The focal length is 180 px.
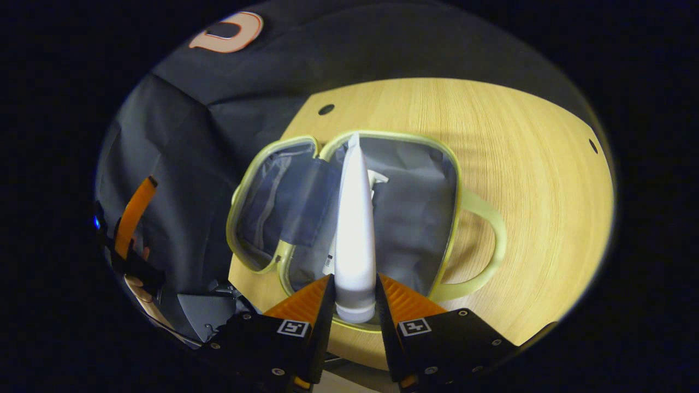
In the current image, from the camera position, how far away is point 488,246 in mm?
199

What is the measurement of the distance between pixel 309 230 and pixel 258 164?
256 mm

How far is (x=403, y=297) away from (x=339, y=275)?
1.94 inches

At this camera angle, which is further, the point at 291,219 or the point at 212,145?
the point at 212,145

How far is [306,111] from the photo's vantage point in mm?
516

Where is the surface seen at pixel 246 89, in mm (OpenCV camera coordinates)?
(-335, -414, 380)

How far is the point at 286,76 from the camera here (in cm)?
36.9

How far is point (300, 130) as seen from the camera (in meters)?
0.493

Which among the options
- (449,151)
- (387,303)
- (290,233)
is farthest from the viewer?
(290,233)

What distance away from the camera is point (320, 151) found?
313 mm

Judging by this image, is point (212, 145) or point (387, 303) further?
point (212, 145)

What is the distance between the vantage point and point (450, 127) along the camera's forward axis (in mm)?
288

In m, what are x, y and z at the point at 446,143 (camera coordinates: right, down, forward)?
(0.188, -0.128, 0.285)

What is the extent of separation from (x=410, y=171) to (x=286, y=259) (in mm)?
261

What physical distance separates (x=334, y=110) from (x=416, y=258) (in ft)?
1.568

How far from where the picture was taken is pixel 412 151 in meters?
0.253

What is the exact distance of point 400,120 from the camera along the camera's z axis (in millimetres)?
348

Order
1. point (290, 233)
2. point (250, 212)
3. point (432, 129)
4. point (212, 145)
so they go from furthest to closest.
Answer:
point (212, 145) > point (250, 212) > point (432, 129) > point (290, 233)

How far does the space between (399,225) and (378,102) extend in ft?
1.179

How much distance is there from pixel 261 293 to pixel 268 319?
40.0cm

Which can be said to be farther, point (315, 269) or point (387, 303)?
point (315, 269)

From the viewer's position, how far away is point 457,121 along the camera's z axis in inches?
11.16

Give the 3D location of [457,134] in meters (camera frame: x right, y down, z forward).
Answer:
(0.214, -0.151, 0.278)
